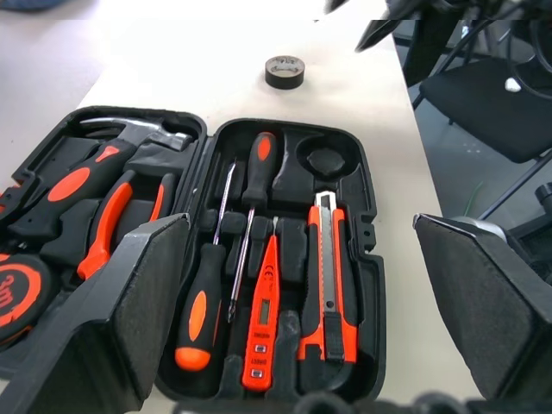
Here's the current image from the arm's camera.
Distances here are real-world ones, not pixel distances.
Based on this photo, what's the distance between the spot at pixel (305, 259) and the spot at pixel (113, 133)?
8.7in
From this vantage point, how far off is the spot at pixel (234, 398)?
7.4in
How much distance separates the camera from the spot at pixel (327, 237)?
10.1in
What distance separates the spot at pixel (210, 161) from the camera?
11.5in
